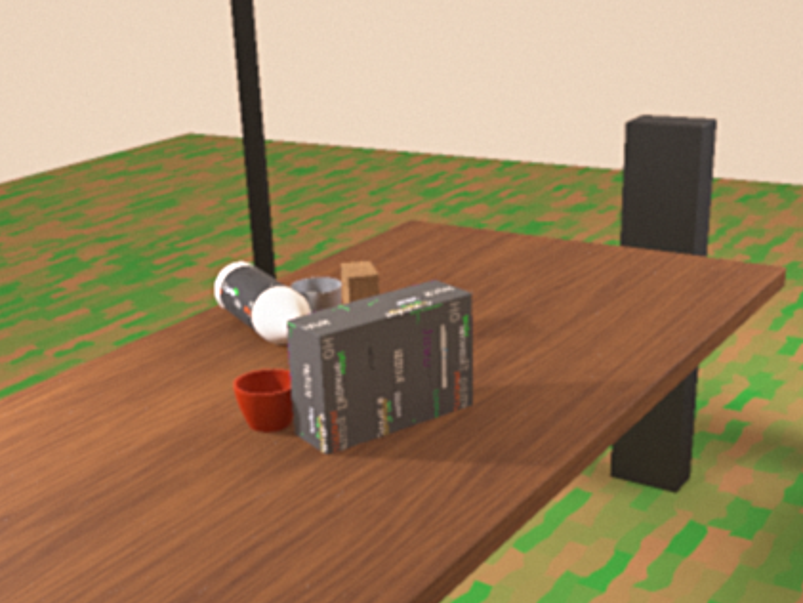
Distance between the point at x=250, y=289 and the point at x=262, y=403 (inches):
12.2
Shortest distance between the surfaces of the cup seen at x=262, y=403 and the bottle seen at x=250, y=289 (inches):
5.4
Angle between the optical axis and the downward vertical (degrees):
71
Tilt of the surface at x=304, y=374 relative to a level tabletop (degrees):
90
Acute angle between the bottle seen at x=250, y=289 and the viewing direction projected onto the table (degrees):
29
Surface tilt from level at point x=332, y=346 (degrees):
90
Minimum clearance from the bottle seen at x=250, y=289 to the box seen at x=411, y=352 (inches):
6.5
